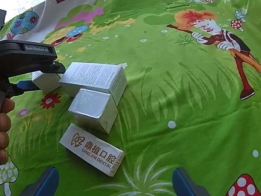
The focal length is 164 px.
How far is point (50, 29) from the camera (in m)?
0.383
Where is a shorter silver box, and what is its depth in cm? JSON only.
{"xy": [93, 109], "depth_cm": 17.4}
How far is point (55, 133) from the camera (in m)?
0.220
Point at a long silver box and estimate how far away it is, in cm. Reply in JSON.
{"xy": [95, 81], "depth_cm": 19.5}
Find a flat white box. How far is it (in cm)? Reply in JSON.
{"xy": [92, 150], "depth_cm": 18.0}
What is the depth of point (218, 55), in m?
0.218
